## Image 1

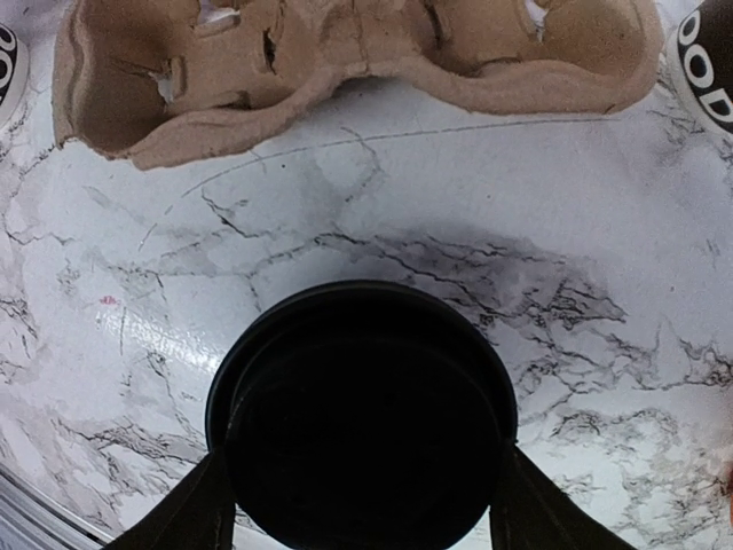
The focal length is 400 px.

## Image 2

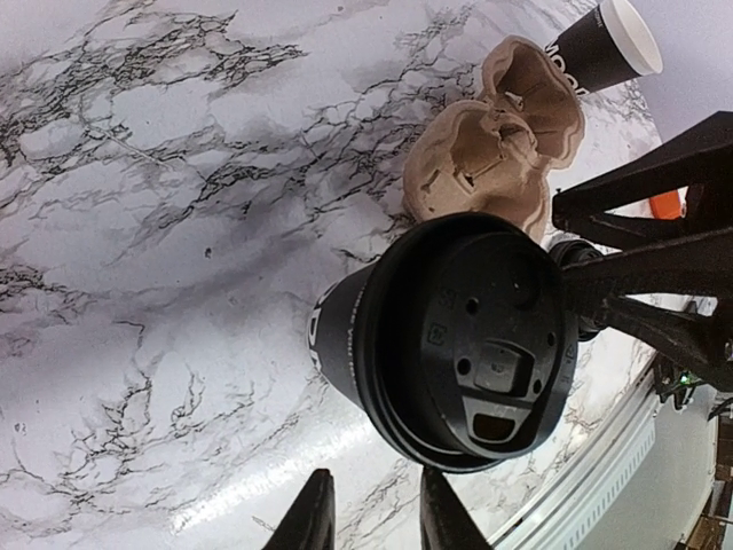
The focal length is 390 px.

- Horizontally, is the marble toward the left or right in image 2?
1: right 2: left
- 2
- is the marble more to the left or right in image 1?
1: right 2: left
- 1
